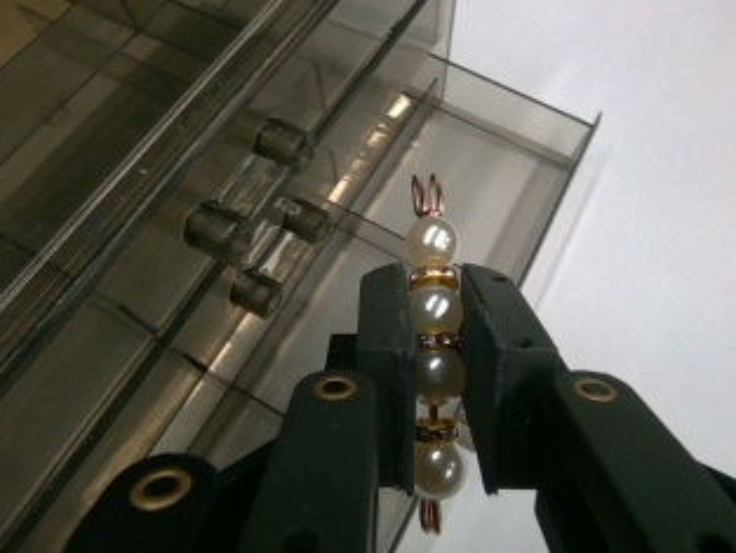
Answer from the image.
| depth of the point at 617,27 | 10 inches. |
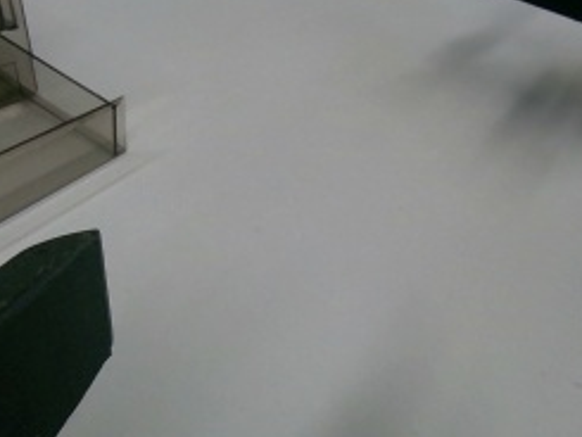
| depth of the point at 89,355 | 3 inches. |
